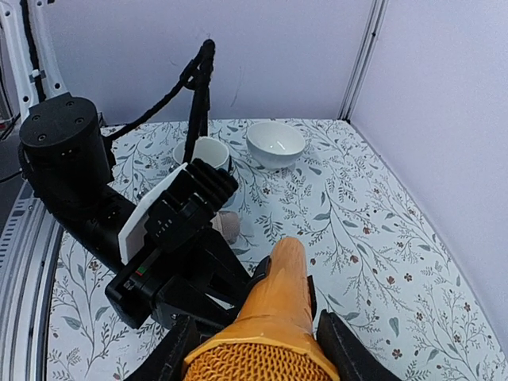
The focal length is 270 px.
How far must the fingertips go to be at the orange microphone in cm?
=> 2.8
